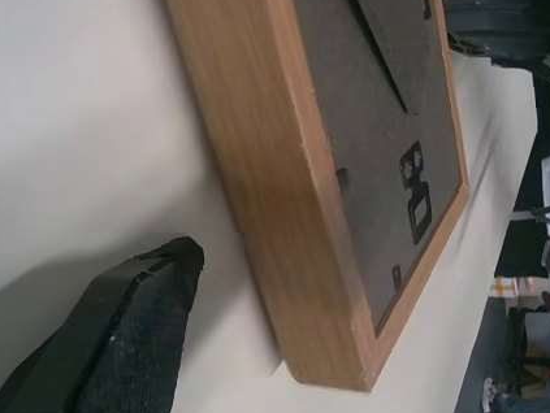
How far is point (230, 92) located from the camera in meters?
0.098

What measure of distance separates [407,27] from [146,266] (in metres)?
0.106

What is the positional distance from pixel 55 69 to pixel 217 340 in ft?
0.204

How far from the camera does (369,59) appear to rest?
12.2cm

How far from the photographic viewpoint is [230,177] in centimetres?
10.7

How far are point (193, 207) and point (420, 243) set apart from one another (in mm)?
77

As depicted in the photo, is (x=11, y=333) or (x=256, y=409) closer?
(x=11, y=333)

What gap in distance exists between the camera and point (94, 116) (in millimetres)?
89

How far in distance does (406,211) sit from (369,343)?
4.3cm

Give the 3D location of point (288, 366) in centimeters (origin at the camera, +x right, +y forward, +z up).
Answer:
(0.3, 12.4, -3.9)

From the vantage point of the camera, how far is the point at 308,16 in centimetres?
9.9

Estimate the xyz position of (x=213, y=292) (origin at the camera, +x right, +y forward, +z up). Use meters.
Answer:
(-0.013, 0.112, -0.019)

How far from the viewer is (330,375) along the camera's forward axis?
118mm

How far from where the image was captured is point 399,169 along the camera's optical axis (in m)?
0.138

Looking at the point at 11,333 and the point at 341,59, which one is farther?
the point at 341,59

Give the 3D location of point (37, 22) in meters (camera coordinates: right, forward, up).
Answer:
(-0.036, 0.081, 0.028)

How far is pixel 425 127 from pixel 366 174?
5.2 centimetres

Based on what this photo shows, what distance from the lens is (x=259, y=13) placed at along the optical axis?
8.9 cm

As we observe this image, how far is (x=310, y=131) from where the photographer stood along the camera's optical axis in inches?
3.82

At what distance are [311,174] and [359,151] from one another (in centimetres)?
2.3

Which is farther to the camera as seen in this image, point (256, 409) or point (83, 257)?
point (256, 409)
